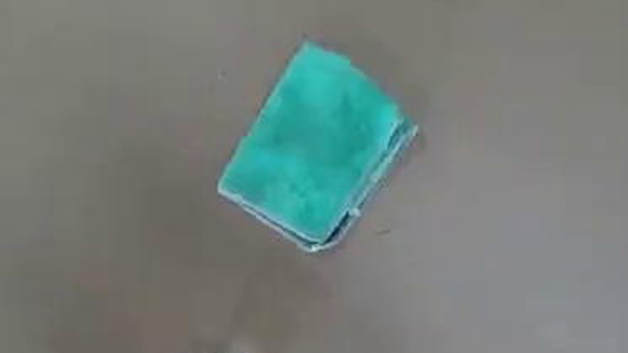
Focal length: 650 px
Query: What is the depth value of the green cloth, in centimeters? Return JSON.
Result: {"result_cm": 54.0}
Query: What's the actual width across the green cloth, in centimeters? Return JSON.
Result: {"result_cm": 11.3}
